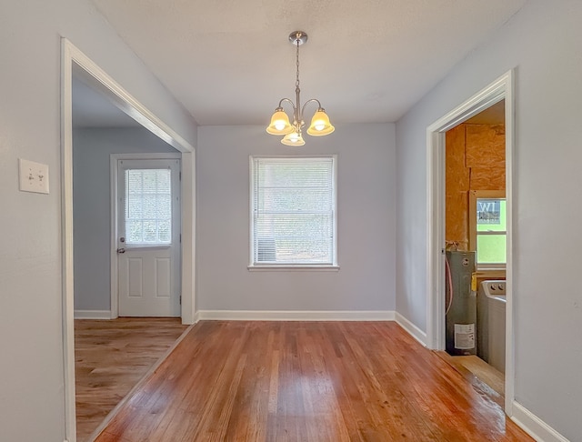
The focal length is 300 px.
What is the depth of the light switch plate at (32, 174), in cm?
135.8
